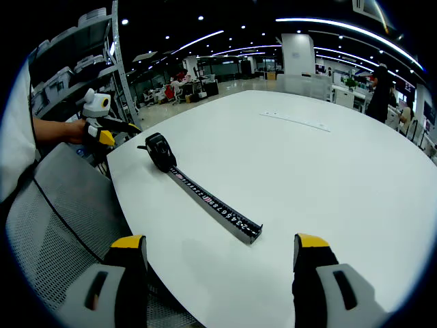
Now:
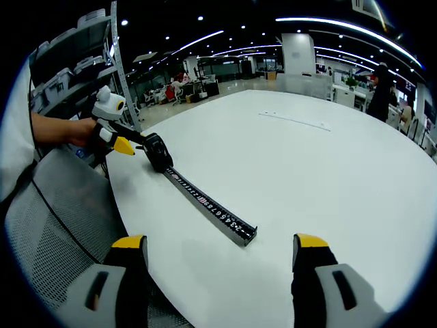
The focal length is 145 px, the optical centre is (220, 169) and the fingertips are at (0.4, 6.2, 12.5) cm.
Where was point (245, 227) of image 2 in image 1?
[250, 225]
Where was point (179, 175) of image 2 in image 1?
[183, 175]
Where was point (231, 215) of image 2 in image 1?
[236, 214]
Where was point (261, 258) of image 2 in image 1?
[265, 257]
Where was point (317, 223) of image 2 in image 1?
[318, 222]
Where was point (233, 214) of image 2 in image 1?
[238, 213]
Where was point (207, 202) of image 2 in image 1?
[212, 201]
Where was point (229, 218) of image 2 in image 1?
[235, 216]
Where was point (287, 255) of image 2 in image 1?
[288, 255]
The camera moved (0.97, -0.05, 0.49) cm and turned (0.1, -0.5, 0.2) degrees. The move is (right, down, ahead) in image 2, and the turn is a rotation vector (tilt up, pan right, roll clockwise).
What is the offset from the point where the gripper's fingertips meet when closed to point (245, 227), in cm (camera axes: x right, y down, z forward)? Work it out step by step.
In image 1: (250, 225)
Lens distortion: small
Without the rotation = (250, 225) rotated by (-0.1, 0.5, -0.2) degrees = (252, 225)
Disparity in x = 252 - 245 = 7 px, too small to triangulate
Estimated depth ≈ 18.1 cm
Right of the camera ≈ 3.3 cm
Down from the camera ≈ 7.7 cm
From the fingertips = (right, down, depth) - fingertips = (3.3, 7.7, 18.1) - (0.4, 6.2, 12.5) = (2.9, 1.5, 5.6) cm
If I closed now, would that point be between the fingertips? no
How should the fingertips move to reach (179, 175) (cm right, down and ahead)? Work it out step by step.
In image 1: (183, 175)
Lens distortion: small
Without the rotation = (183, 175) rotated by (-0.1, 0.5, -0.2) degrees = (184, 175)
Disparity in x = 184 - 179 = 5 px, too small to triangulate
Estimated depth ≈ 30.0 cm
Right of the camera ≈ -8.7 cm
Down from the camera ≈ 1.4 cm
From the fingertips = (right, down, depth) - fingertips = (-8.7, 1.4, 30.0) - (0.4, 6.2, 12.5) = (-9.1, -4.8, 17.5) cm
If I closed now, would that point be between the fingertips? no
